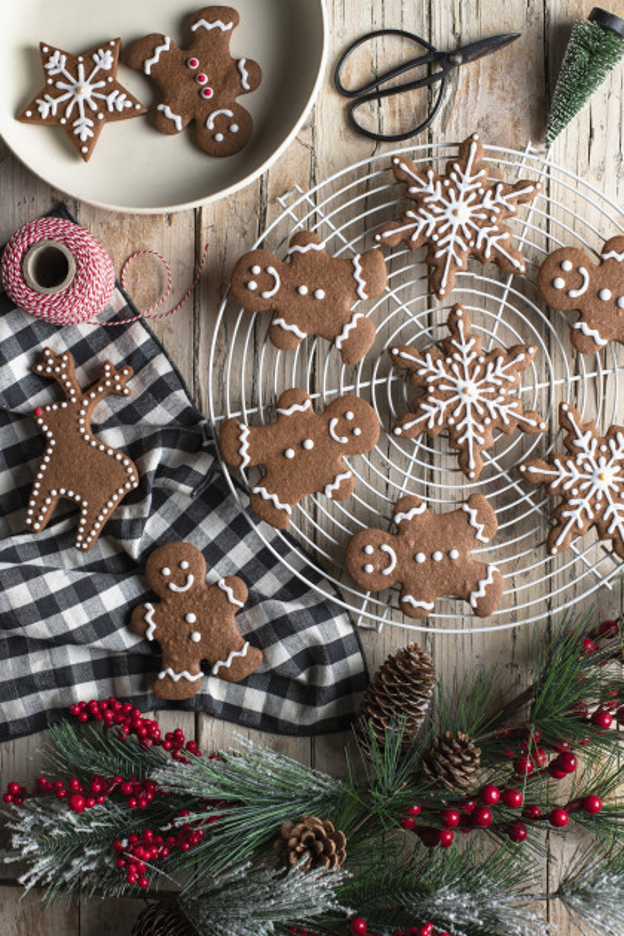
Query: What's the as-the-crow-flies distance from the brown cookie at (x=79, y=452) to the pine cone at (x=398, y=694)? Tell me briefly.
Result: Just about 25.5 centimetres.
Query: What's the as-the-crow-flies distance from the iced snowflake cookie at (x=465, y=391) to the black vintage scissors at (x=409, y=66)? Tell me briefly.
Result: Just about 21.8 centimetres.
Query: The brown cookie at (x=79, y=452), length end to end? Answer in a sentence.
Result: It's 12.6 centimetres long.
Query: Determine the physical width of the iced snowflake cookie at (x=465, y=391). Answer in a sentence.
Result: It measures about 10.2 centimetres.
Query: How far is the brown cookie at (x=79, y=452) from me, looking through this camera? Answer in a sentence.
Result: I'd estimate 84.9 centimetres.
